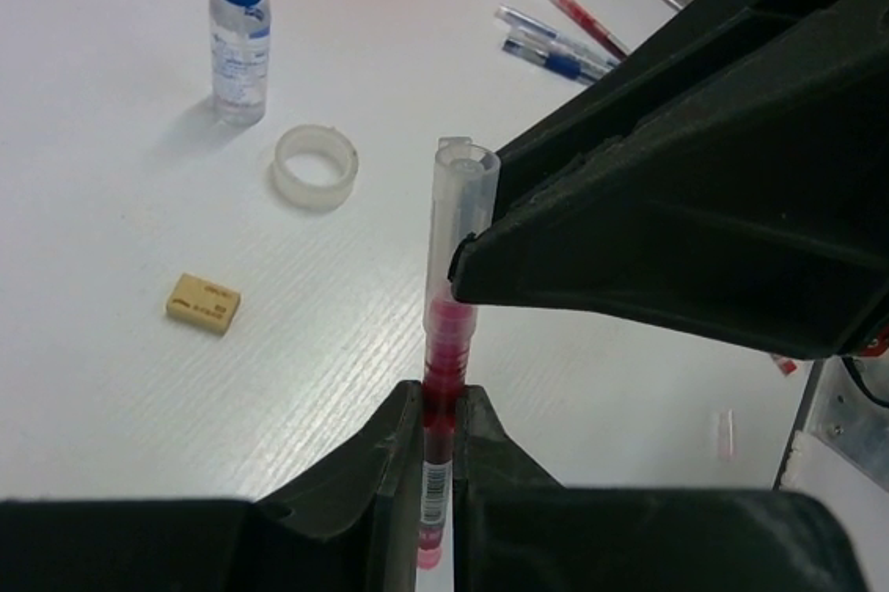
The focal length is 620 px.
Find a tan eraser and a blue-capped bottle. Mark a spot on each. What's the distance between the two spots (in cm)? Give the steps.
Tan eraser: pixel (201, 303), depth ≈ 32.5 cm
Blue-capped bottle: pixel (241, 5), depth ≈ 31.0 cm
Offset in the image plane ≈ 15.4 cm
Depth offset = 32.5 − 31.0 = 1.5 cm
Straight-line distance = √(offset in the image plane² + depth offset²) = √(15.4² + 1.5²) = 15.5 cm
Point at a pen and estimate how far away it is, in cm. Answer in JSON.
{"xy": [509, 14], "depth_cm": 50.1}
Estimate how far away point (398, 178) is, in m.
0.408
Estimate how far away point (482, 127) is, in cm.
44.8
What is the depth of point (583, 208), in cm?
10.3
